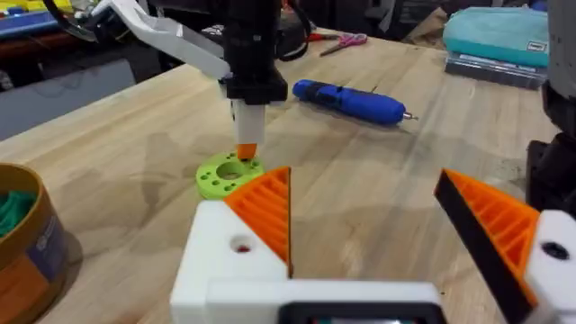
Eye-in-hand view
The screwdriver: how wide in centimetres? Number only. 4.4
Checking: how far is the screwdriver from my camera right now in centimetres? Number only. 53.9
